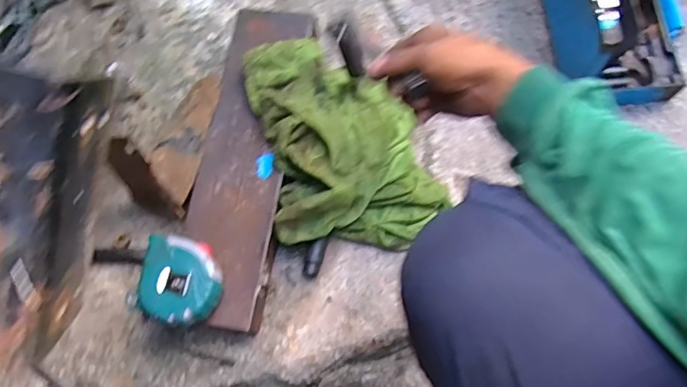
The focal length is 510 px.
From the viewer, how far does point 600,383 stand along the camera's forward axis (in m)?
0.310

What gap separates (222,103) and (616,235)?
49.2 centimetres

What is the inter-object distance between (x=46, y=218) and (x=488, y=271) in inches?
10.01

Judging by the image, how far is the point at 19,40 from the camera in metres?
0.405

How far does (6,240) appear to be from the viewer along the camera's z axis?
0.716 feet

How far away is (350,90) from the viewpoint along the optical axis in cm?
67.3

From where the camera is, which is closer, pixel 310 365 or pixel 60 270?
pixel 60 270

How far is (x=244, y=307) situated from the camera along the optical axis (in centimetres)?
58.3

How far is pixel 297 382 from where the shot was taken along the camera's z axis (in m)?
0.624

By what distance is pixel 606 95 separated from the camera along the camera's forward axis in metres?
0.419

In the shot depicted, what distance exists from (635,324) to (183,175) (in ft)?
1.627

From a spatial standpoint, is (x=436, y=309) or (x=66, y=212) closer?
(x=66, y=212)

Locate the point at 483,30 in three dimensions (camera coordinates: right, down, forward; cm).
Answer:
(21.8, -25.3, 80.2)

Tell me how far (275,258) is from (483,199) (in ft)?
1.135

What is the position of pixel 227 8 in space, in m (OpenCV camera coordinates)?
(-0.179, -0.287, 0.797)

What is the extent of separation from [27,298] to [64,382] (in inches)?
18.99

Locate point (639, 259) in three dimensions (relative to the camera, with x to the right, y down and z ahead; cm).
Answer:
(19.4, 4.3, 33.7)

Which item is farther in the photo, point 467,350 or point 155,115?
point 155,115

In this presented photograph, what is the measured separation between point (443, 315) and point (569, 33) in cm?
54.2

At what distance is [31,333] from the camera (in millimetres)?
232

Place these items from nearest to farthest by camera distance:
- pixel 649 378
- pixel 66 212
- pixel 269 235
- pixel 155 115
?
pixel 66 212
pixel 649 378
pixel 269 235
pixel 155 115

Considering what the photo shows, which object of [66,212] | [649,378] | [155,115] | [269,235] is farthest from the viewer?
[155,115]

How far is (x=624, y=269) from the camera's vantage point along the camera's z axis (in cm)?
34.1
